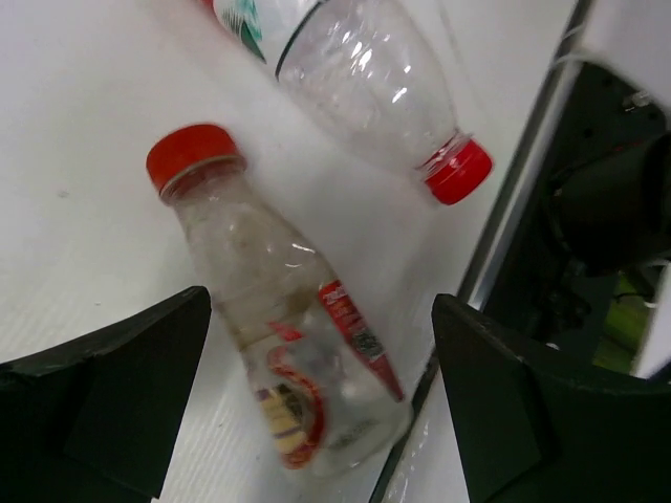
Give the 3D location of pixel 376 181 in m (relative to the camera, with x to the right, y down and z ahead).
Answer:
(0.022, -0.039, 0.219)

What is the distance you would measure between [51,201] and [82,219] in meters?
0.015

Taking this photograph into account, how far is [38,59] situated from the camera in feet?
0.604

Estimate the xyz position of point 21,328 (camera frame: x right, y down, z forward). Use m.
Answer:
(-0.132, 0.031, 0.171)

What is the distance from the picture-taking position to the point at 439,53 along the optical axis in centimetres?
23.7

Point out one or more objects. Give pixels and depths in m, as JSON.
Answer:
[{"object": "brownish red-capped bottle", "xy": [283, 346], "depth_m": 0.155}]

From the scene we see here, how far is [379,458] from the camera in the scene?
0.667ft

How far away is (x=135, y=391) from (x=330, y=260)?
0.123m

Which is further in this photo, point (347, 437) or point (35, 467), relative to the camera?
point (347, 437)

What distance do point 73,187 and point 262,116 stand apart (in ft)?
0.304

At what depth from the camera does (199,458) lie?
183mm

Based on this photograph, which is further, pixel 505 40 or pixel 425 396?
pixel 505 40

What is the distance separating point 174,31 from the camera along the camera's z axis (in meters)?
0.201

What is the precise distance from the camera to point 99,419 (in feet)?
0.270

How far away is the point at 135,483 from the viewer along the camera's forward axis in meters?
0.098

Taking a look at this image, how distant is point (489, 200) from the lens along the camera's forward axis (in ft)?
0.772

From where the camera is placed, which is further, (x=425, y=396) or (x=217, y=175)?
(x=425, y=396)

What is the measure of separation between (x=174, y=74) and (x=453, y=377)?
0.184 metres
